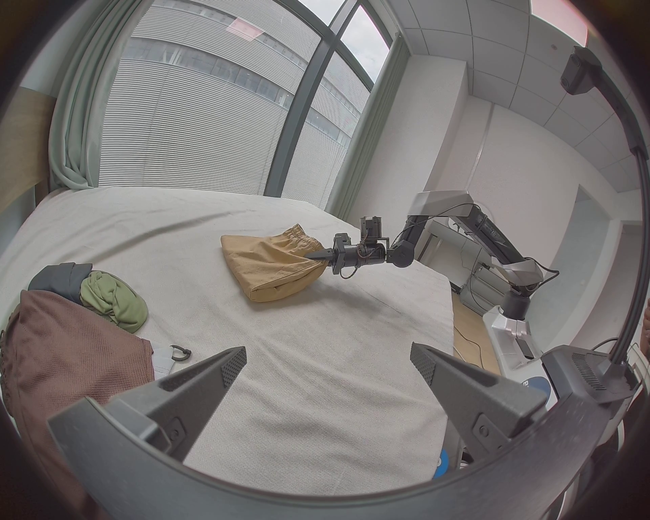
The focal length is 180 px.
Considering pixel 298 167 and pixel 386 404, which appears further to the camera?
pixel 298 167

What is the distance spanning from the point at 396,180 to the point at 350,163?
0.592m

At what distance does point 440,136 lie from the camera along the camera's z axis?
149.6cm

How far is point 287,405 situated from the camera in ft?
0.604

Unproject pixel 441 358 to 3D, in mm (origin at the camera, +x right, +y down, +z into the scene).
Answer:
(51, 43, 61)

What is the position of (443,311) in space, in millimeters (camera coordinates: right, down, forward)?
(467, 203, 589)

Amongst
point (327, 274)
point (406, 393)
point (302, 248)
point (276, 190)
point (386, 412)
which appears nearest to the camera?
point (386, 412)

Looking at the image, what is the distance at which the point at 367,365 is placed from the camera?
28.3cm

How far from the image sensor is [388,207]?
2006mm

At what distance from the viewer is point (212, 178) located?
104.5 cm

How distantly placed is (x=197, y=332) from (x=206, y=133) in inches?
49.63

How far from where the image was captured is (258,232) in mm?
616

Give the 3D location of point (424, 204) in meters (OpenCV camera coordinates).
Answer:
(0.257, -0.142, 0.404)

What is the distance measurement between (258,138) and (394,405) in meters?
1.642

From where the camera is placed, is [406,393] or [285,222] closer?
[406,393]

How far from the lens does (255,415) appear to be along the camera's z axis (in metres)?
0.158

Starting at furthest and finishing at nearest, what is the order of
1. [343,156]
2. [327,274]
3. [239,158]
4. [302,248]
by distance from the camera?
[343,156] → [239,158] → [327,274] → [302,248]

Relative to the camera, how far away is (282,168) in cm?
135.4

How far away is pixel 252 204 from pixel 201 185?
468 millimetres

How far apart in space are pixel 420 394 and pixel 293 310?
301 mm

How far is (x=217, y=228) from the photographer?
1.744 ft

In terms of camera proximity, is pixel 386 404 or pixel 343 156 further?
pixel 343 156

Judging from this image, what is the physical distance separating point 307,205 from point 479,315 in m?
2.531
